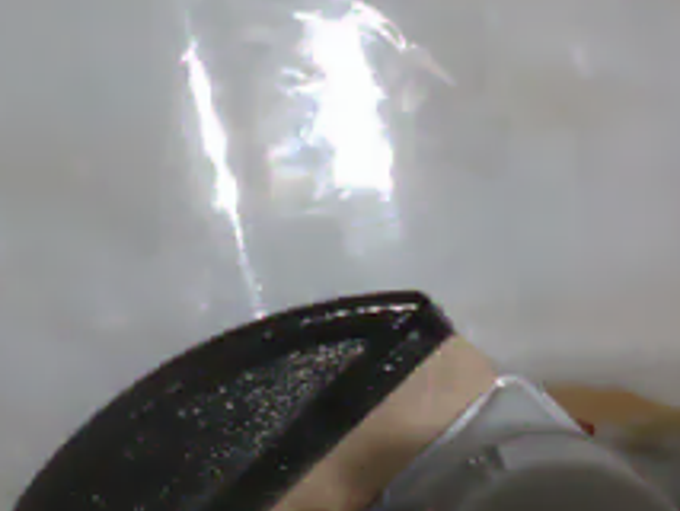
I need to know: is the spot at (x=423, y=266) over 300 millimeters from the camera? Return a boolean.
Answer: True
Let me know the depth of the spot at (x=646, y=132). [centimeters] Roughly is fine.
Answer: 36 centimeters
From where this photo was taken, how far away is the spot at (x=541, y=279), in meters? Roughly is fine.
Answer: 0.35 meters
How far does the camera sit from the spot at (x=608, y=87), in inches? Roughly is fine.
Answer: 14 inches
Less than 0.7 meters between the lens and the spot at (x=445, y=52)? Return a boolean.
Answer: True
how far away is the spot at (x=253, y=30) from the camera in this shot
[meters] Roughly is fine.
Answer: 0.36 meters
